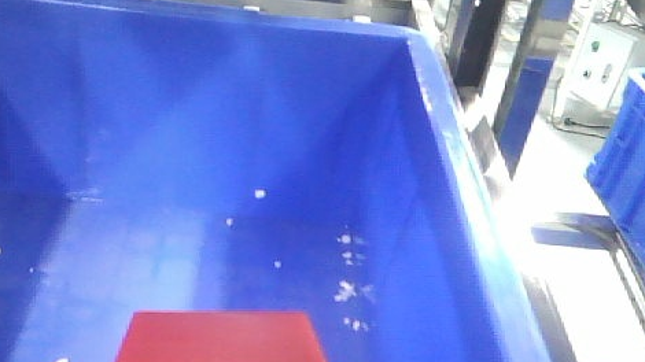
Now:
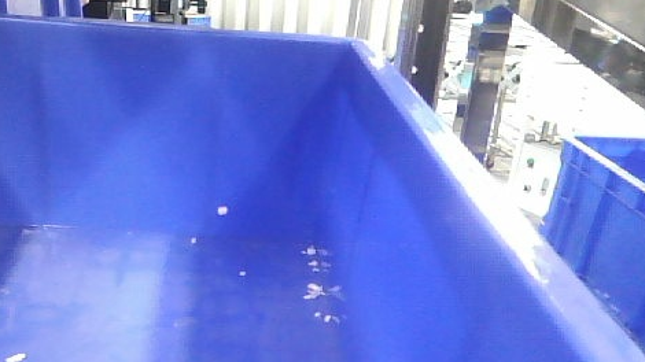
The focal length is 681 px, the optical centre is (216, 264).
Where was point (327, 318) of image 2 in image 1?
[356, 326]
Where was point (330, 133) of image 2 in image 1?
[376, 128]
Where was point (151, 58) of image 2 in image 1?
[194, 45]
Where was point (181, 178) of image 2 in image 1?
[220, 162]
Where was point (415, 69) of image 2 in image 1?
[477, 5]
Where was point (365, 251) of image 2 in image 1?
[400, 285]
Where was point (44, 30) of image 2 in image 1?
[84, 13]
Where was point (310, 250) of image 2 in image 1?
[346, 238]
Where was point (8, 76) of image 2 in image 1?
[47, 57]
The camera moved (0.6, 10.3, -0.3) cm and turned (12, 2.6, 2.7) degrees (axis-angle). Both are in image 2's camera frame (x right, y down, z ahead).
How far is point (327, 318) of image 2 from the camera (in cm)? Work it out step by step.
In image 1: (356, 326)
Lens distortion: small
Without the rotation = (356, 326) rotated by (-12, -2.6, -2.7) degrees = (335, 467)
Shift in y = 467 - 318 = 149 px
Pixels from centre = 467 - 264 = 203 px
Depth = (focal length * move down - pixels from centre * move ahead) / shift = (681 * 10.3 - 203 * (-0.3)) / 149 = (7014.3 - (-60.9)) / 149 = 7075.2 / 149 = 47.5 cm
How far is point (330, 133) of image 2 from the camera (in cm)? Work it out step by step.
In image 1: (376, 128)
Lens distortion: small
Without the rotation = (376, 128) rotated by (-12, -2.6, -2.7) degrees = (338, 267)
Shift in y = 267 - 133 = 134 px
Pixels from centre = 267 - 264 = 3 px
Depth = (focal length * move down - pixels from centre * move ahead) / shift = (681 * 10.3 - 3 * (-0.3)) / 134 = (7014.3 - (-0.9)) / 134 = 7015.2 / 134 = 52.4 cm
